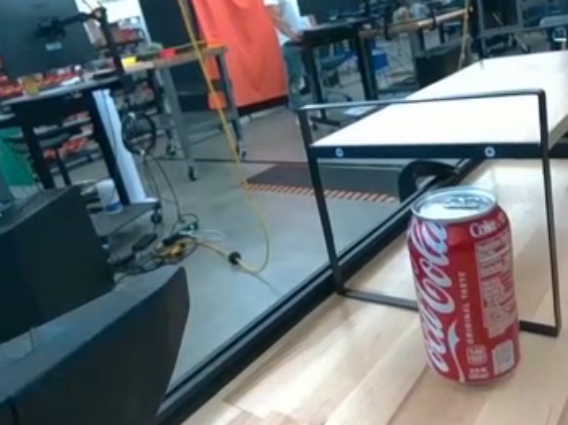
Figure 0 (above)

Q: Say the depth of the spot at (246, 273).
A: 259 cm.
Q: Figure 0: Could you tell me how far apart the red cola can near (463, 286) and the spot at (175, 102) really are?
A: 488 cm.
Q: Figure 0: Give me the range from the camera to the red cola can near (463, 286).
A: 31 cm.
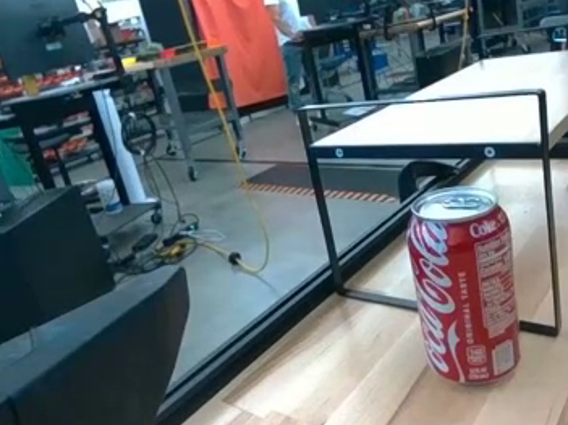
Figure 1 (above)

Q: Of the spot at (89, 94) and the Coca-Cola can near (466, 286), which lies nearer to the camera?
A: The Coca-Cola can near (466, 286).
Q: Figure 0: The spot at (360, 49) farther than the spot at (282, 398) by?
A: 427 cm.
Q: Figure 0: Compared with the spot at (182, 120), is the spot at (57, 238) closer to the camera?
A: Yes.
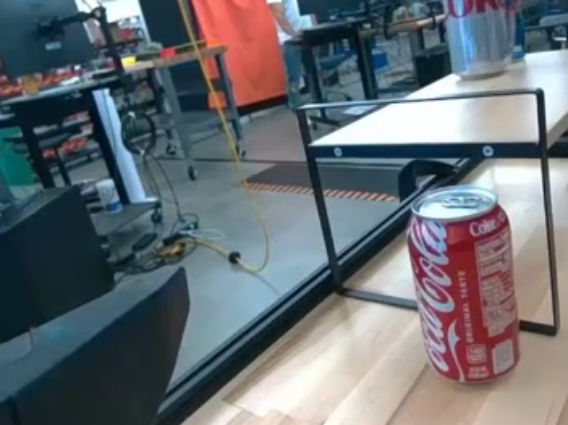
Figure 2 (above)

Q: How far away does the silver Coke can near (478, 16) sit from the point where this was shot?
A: 54 cm.
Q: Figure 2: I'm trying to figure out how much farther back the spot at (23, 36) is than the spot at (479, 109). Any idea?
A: 244 cm.
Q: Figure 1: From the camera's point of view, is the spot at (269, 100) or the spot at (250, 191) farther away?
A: The spot at (269, 100).
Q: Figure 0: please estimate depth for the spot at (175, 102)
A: 494 cm.
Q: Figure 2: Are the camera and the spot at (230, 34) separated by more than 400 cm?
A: Yes.
